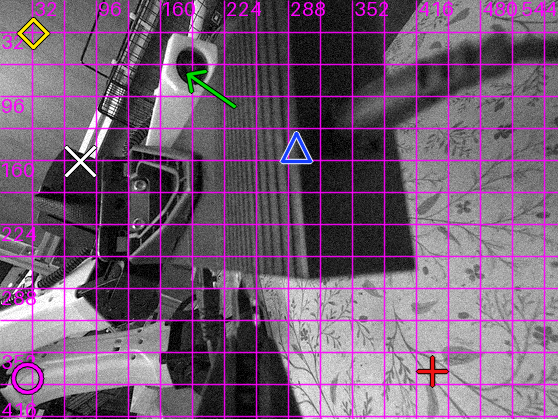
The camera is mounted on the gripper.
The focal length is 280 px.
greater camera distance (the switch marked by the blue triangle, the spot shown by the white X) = the spot shown by the white X
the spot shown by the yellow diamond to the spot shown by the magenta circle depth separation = 8.4 centimeters
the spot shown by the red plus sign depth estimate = 26.1 centimeters
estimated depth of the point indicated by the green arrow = 17.4 centimeters
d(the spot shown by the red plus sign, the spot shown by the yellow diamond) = 67.2 centimeters
